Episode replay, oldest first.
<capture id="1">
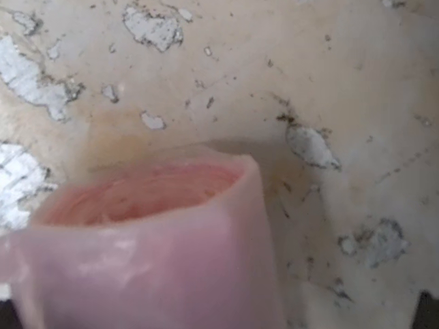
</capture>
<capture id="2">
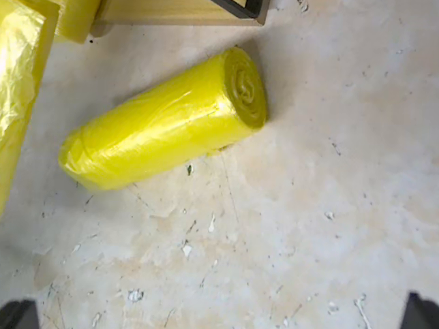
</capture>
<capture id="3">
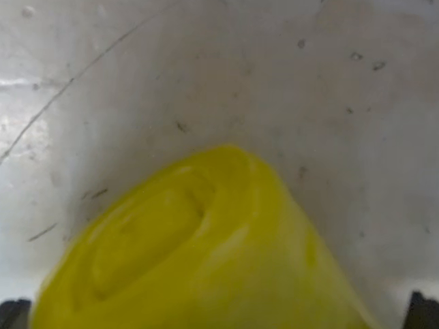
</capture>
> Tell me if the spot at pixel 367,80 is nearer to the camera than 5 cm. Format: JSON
{"result": false}
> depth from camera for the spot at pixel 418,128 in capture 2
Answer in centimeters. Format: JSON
{"result_cm": 21.8}
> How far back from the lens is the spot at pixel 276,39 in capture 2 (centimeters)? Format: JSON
{"result_cm": 27.6}
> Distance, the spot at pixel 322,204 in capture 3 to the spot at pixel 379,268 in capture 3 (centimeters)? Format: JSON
{"result_cm": 2.4}
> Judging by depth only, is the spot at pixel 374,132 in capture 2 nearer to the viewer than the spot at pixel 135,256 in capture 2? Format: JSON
{"result": true}
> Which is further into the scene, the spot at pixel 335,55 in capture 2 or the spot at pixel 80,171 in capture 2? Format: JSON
{"result": "spot at pixel 80,171 in capture 2"}
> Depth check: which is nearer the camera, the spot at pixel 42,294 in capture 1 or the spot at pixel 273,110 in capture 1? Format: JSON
{"result": "spot at pixel 42,294 in capture 1"}
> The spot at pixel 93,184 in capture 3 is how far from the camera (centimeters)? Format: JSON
{"result_cm": 10.8}
